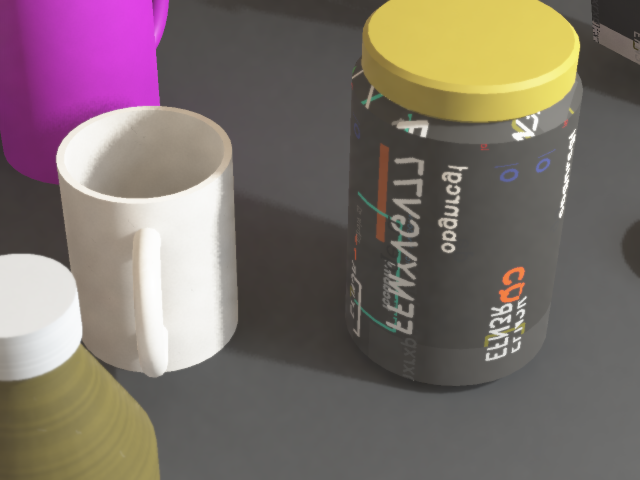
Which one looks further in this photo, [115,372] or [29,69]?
[29,69]

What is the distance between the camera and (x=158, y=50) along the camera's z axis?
0.75 m

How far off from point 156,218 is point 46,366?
19.3 cm

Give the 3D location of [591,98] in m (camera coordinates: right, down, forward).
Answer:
(0.145, -0.075, 0.711)

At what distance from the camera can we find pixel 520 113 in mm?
457

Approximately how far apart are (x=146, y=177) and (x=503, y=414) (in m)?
0.18

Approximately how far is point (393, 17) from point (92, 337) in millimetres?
178

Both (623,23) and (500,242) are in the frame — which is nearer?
(500,242)

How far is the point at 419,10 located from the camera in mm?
491

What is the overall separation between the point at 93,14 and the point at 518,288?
22.9 centimetres

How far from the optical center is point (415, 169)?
0.47m

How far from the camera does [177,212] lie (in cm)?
49.5

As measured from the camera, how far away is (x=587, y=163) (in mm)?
662

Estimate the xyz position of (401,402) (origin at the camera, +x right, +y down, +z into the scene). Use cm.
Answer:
(3.2, 6.4, 52.7)

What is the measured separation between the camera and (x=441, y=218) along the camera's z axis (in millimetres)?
478

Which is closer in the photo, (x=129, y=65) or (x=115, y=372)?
(x=115, y=372)

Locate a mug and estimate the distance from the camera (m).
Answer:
[151,236], 0.489 m

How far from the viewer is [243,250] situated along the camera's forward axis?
23.77 inches
